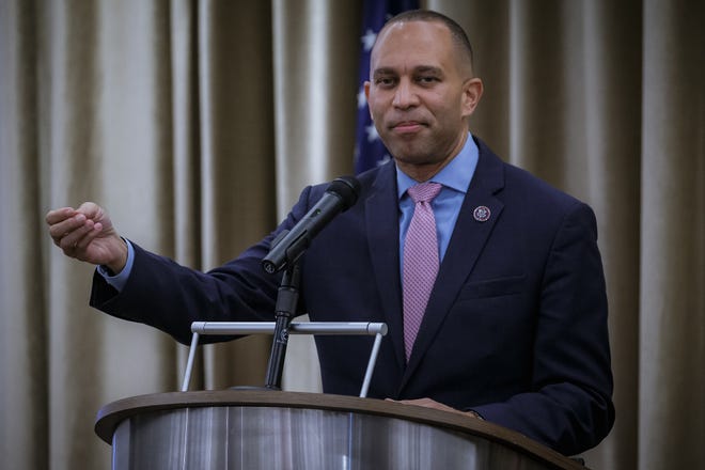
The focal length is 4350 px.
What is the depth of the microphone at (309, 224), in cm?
598.4
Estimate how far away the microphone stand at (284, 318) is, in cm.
594.7
